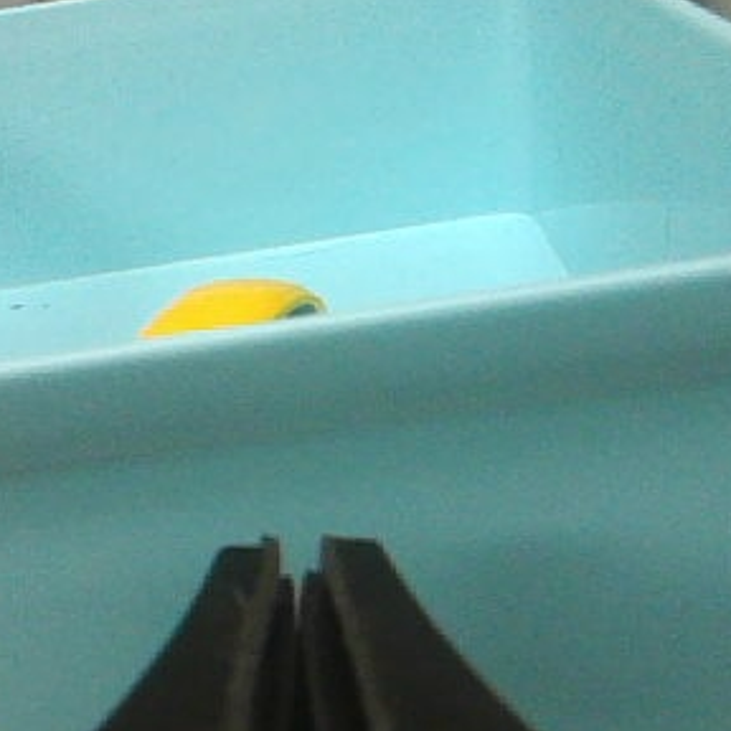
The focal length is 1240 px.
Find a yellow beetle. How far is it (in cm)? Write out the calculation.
Pixel: (257, 300)
Edges: (158, 312), (309, 291)
Apparent size = √((309 − 158)² + (312 − 291)²) = 152 px
True size ≈ 3.9 cm
Distance from the camera = focal length × true size ÷ apparent size = 1240 × 3.9 ÷ 152 = 31.8 cm
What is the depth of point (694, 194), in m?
0.255
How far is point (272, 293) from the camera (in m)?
0.314
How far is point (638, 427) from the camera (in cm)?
14.4
